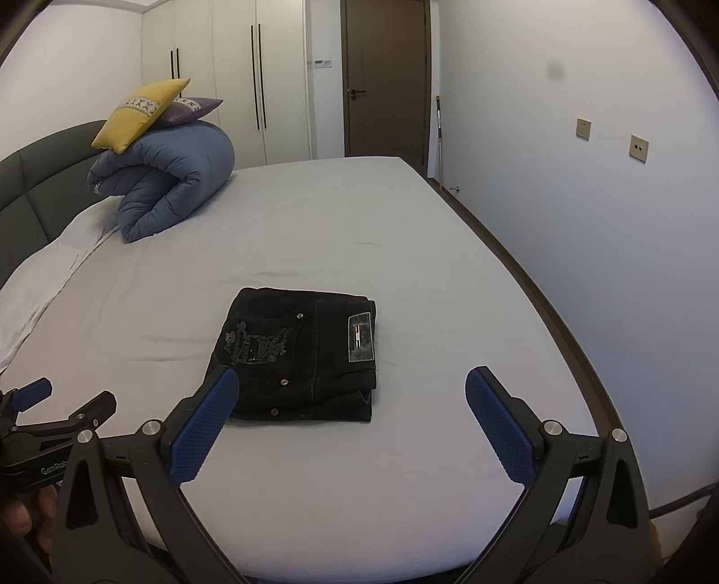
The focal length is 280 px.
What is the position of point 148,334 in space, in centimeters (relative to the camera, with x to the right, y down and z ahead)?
(-42.3, 7.3, 45.1)

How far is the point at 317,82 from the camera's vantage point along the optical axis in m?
1.998

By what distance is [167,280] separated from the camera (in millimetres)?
590

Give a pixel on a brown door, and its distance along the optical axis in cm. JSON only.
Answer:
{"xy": [387, 77], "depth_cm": 202.1}

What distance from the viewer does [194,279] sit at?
591mm

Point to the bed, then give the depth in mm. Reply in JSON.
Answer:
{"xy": [405, 472], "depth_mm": 266}

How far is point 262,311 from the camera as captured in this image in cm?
46.2

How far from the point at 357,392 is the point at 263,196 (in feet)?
3.130

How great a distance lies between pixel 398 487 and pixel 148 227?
111.5 centimetres

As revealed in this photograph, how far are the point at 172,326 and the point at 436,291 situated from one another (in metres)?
0.525

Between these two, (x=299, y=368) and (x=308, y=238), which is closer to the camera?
(x=299, y=368)

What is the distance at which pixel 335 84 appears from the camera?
2042 millimetres

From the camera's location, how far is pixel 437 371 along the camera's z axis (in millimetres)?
372

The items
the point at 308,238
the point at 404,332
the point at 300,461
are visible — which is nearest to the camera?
the point at 300,461

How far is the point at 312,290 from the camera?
531 millimetres

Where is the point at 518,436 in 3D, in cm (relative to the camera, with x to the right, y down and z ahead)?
(5.4, 4.5, 7.1)

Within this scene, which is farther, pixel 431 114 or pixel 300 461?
pixel 431 114

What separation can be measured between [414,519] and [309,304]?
357mm

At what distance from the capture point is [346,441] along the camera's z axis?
0.987 ft
